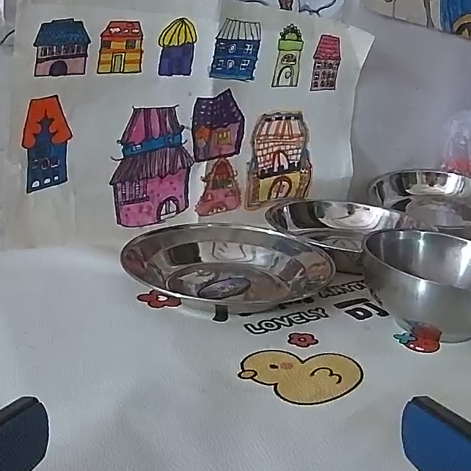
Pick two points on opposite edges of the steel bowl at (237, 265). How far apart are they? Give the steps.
Physical size: about 16.1 cm
Opposite edges: (120, 263), (335, 270)
Apparent size = sqrt((335 - 120)^2 + (270 - 263)^2) = 215 px
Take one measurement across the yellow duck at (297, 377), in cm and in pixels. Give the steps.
Physical size: about 7.1 cm
Opposite edges: (238, 374), (360, 381)
Apparent size = sqrt((360 - 238)^2 + (381 - 374)^2) = 122 px
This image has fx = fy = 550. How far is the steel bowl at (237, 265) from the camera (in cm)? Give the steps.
Depth = focal length * physical size / apparent size = 550 * 16.1 / 215 = 41.2 cm
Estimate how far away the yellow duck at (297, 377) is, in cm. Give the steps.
Depth = focal length * physical size / apparent size = 550 * 7.1 / 122 = 32.0 cm
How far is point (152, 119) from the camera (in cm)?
48.5
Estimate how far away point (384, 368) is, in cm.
32.2
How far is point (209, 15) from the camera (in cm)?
47.3
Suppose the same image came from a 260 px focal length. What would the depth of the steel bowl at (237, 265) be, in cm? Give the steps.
Depth = focal length * physical size / apparent size = 260 * 16.1 / 215 = 19.5 cm
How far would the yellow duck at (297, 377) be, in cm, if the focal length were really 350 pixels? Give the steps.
Depth = focal length * physical size / apparent size = 350 * 7.1 / 122 = 20.4 cm
